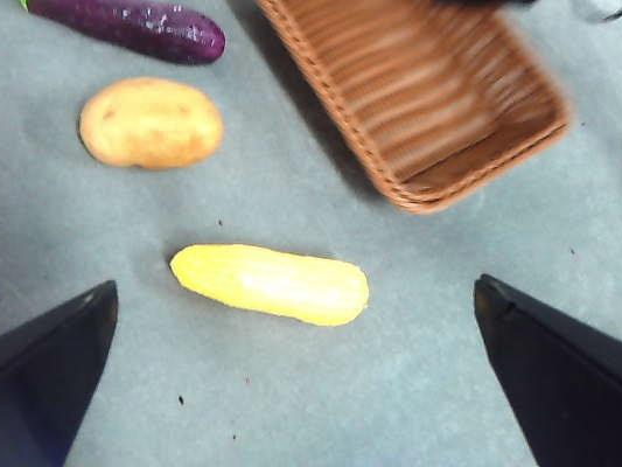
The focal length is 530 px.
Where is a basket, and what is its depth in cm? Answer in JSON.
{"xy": [433, 92], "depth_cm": 52.0}
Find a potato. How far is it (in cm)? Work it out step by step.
Pixel: (153, 123)
Edges: (79, 123), (222, 123)
Size in pixels = 222 - 79 = 143 px
Real size ≈ 9.3 cm
Distance from the camera = focal length * real size / size in pixels = 530 * 9.3 / 143 = 34.5 cm
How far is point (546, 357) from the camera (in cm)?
10.2
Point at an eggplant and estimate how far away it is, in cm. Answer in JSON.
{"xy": [168, 32], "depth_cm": 41.1}
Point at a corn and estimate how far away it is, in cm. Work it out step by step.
Pixel: (316, 291)
Edges: (170, 266), (367, 299)
Size in pixels = sqrt((367 - 170)^2 + (299 - 266)^2) = 200 px
Real size ≈ 13.2 cm
Distance from the camera = focal length * real size / size in pixels = 530 * 13.2 / 200 = 35.0 cm
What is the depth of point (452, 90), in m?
0.52
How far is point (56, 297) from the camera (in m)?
0.32
